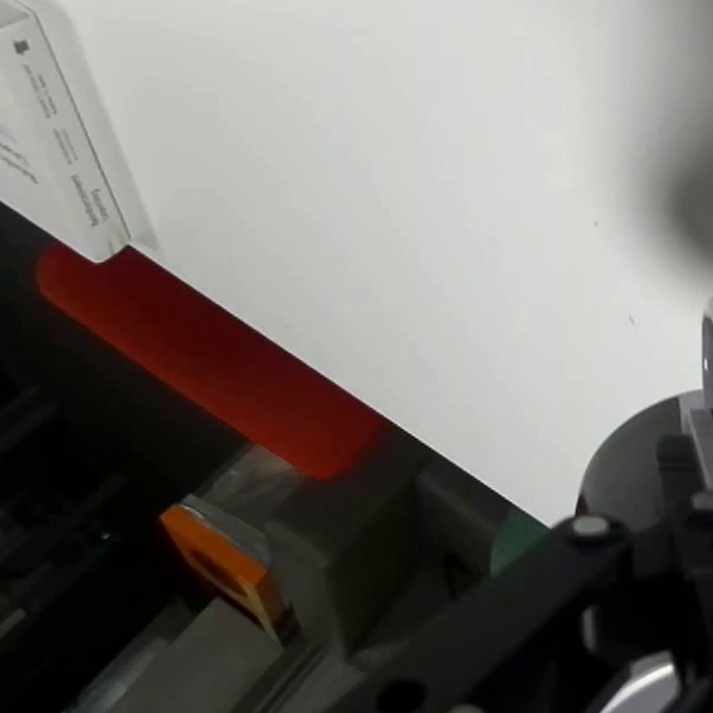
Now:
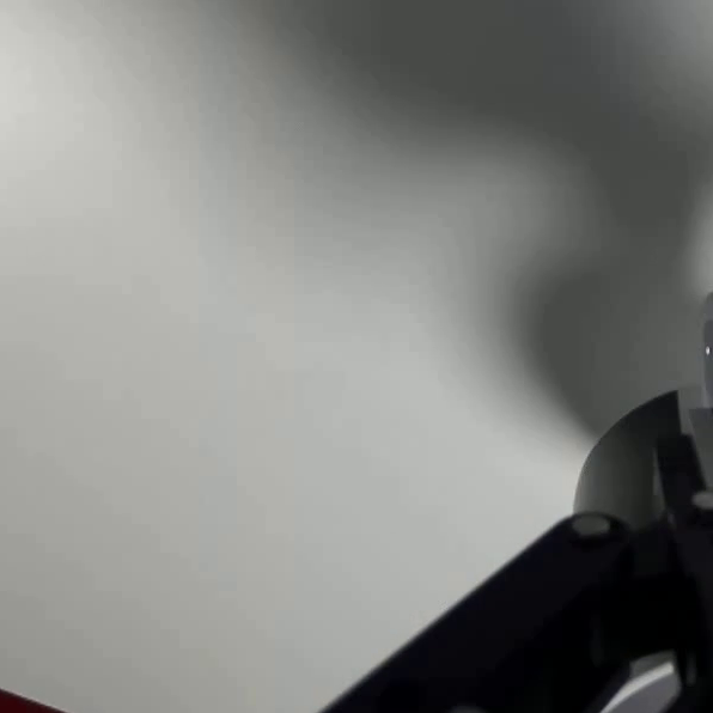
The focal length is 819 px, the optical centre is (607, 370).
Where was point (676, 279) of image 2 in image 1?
out of view
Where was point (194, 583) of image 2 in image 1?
[350, 190]
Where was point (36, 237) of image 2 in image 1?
out of view
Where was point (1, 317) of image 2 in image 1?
out of view
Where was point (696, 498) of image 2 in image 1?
on the gripper
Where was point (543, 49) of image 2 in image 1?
out of view
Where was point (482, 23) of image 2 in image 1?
out of view
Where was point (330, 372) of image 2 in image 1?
out of view
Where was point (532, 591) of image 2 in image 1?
on the gripper
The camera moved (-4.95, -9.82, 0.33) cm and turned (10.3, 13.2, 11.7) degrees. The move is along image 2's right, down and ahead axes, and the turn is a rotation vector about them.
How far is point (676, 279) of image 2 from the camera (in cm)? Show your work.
In image 1: out of view, so can't triangulate
Estimated depth ≈ 26.5 cm
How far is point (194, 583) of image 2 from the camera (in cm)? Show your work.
In image 1: (350, 190)
Lens distortion: small
With the camera's turn undone = (350, 190) rotated by (-10.3, -13.2, -11.7) degrees = (110, 409)
Parallax in y = 409 - 583 = -174 px
Pixels from centre = 409 - 370 = 39 px
Depth = (focal length * move down - pixels from centre * move ahead) / parallax = (819 * (-9.82) - 39 * 0.33) / (-174) = (-8042.58 - 12.87) / (-174) = -8055.45 / (-174) = 46.3 cm
